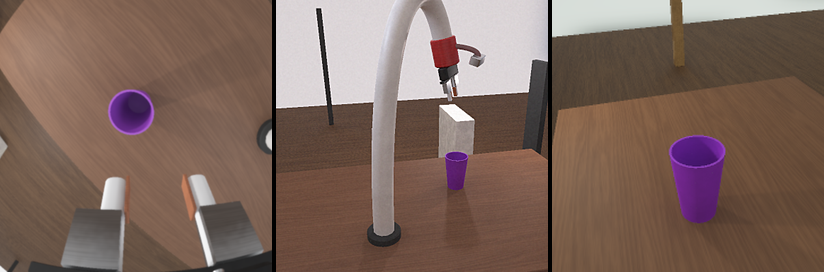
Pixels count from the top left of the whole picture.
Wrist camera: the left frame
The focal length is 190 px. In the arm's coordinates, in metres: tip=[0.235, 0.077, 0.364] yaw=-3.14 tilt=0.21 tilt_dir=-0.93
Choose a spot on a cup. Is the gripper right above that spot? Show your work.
Cup: pixel (131, 111)
Spot straight below the gripper: (161, 101)
Offset right in the picture ≈ -0.064 m
Offset up in the picture ≈ -0.022 m
Picture right, in the arm's axes = (cos(yaw), sin(yaw)) = (cos(-3.14), sin(-3.14)) = (-1.000, -0.002)
Picture up, in the arm's axes = (-sin(yaw), cos(yaw)) = (0.002, -1.000)
Move = offset right × picture right + offset up × picture up = -0.064 × (-1.000, -0.002) + (-0.022) × (0.002, -1.000) = (0.064, 0.022) m
New position = tip + move = (0.235, 0.077) + (0.064, 0.022) = (0.299, 0.099) m
Distance to move = √(0.064² + 0.022²) = 0.068 m
Lined up (within 0.02 m)? 0.068 ≥ 0.02, so no
